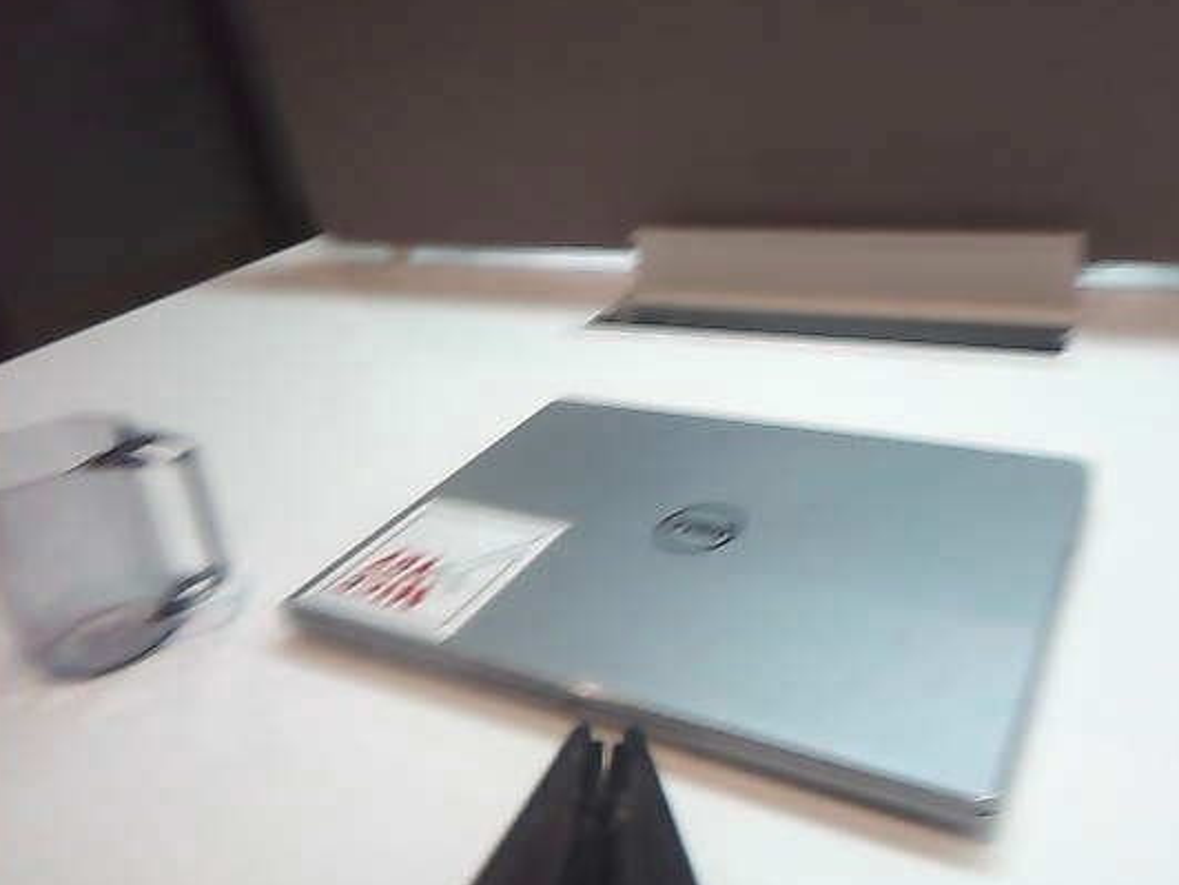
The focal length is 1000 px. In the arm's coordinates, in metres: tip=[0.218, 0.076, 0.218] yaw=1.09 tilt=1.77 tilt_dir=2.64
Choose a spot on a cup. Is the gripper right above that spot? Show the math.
Cup: pixel (94, 542)
Where the gripper would land: below the picture
Offset right in the picture ≈ -0.275 m
Offset up in the picture ≈ 0.309 m
Picture right, in the arm's axes = (cos(yaw), sin(yaw)) = (cos(1.09), sin(1.09)) = (0.462, 0.887)
Picture up, in the arm's axes = (-sin(yaw), cos(yaw)) = (-0.887, 0.462)
Move = offset right × picture right + offset up × picture up = -0.275 × (0.462, 0.887) + 0.309 × (-0.887, 0.462) = (-0.401, -0.101) m
Goal = tip + move = (0.218, 0.076) + (-0.401, -0.101) = (-0.183, -0.025) m
Length of the move = √((-0.401)² + (-0.101)²) = 0.414 m
Lined up (within 0.02 m)? 0.414 ≥ 0.02, so no
